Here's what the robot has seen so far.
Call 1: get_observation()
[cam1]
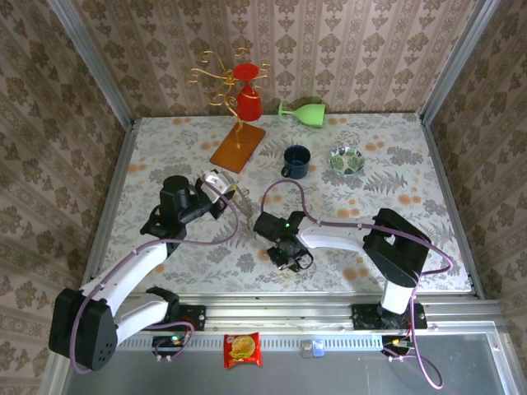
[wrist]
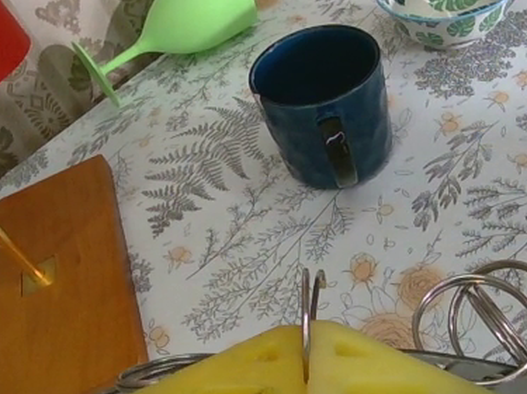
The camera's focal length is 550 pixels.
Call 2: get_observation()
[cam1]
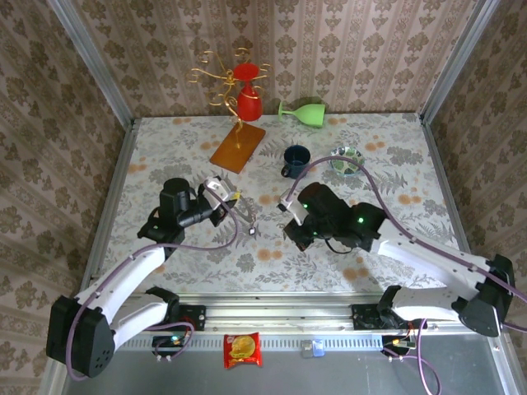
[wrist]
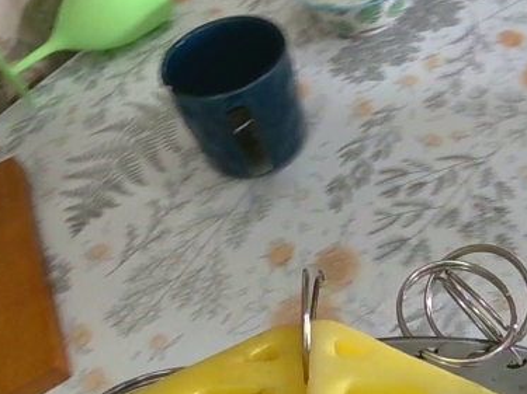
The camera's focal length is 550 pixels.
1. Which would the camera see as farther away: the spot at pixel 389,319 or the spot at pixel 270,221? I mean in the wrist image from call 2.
The spot at pixel 270,221
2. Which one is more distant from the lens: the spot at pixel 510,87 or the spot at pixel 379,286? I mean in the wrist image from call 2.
The spot at pixel 510,87
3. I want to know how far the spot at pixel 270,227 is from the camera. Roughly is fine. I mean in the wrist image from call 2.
About 37cm
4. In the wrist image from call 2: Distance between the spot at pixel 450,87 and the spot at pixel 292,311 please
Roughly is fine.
About 21cm
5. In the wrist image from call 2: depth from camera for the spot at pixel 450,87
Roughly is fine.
About 41cm
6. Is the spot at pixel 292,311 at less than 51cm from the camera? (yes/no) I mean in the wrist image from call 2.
Yes
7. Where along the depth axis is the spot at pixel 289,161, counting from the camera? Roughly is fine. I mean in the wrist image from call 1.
About 39cm
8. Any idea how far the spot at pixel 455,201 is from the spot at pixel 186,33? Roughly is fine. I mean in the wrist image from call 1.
About 31cm
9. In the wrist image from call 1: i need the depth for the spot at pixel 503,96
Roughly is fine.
About 40cm
